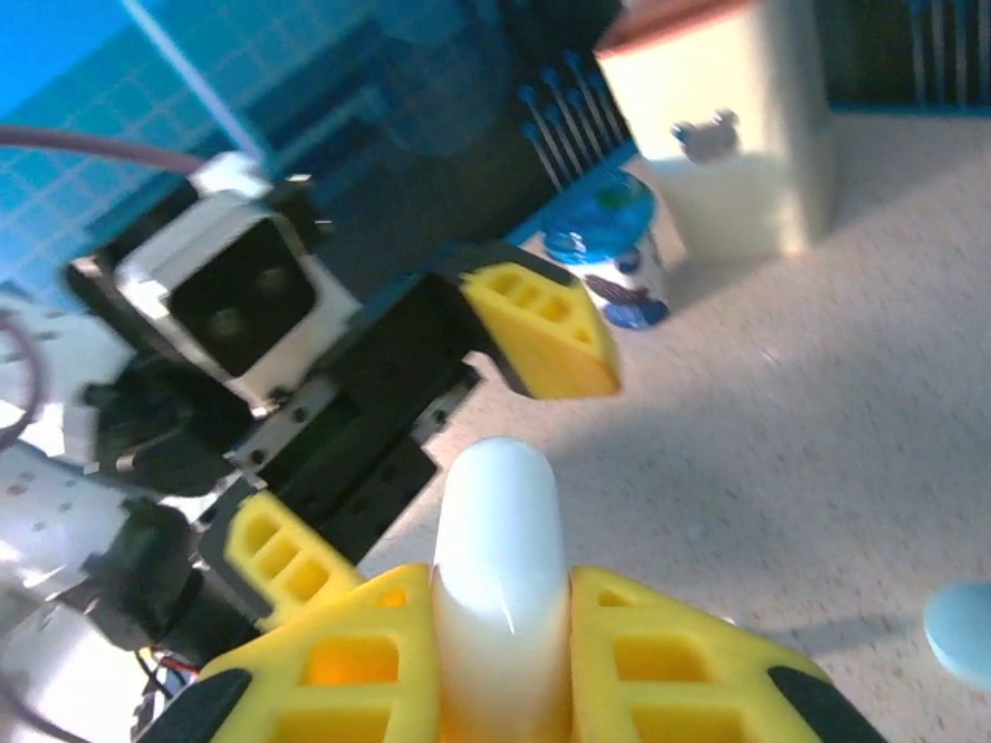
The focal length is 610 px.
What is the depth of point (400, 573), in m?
0.09
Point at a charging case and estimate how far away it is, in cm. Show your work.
Location: (496, 545)
Edges: (435, 589), (569, 589)
Size in pixels = 569 − 435 = 134 px
Real size ≈ 1.8 cm
Depth = focal length × real size ÷ size in pixels = 610 × 1.8 ÷ 134 = 8.2 cm
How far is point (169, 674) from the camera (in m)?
0.51
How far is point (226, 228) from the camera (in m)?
0.16
